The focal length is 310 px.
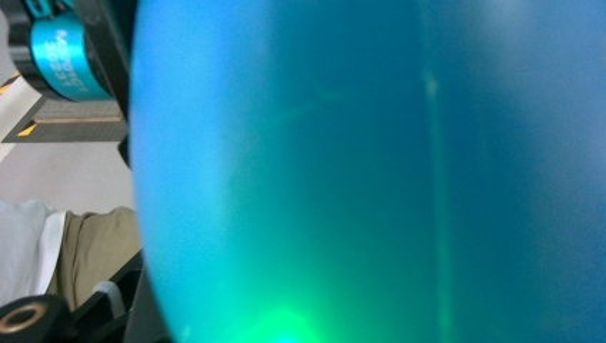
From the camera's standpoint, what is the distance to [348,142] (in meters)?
0.04

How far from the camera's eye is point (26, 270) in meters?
0.32

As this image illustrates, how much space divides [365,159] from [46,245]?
0.44 metres

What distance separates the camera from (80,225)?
1.274 ft

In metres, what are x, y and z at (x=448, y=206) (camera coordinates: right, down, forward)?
(0.020, 0.005, 0.042)

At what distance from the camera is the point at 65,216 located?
386 millimetres

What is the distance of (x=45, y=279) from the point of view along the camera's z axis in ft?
1.07

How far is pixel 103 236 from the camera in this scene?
38.2 centimetres

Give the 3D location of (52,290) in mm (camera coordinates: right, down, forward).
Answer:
(-268, 127, 331)

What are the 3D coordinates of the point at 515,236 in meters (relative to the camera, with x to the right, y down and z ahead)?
(0.029, 0.009, 0.042)

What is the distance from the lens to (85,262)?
1.177ft

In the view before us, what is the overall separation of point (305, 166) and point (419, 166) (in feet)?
0.05

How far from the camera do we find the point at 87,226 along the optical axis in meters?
0.39

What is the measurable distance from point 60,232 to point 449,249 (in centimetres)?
45.3

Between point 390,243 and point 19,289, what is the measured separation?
41.3cm

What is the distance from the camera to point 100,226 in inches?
15.48

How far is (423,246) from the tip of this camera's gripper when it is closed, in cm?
7.0

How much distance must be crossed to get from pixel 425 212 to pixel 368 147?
12mm

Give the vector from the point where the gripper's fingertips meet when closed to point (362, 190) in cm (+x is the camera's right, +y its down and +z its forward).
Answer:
(-0.1, -0.6, -6.9)
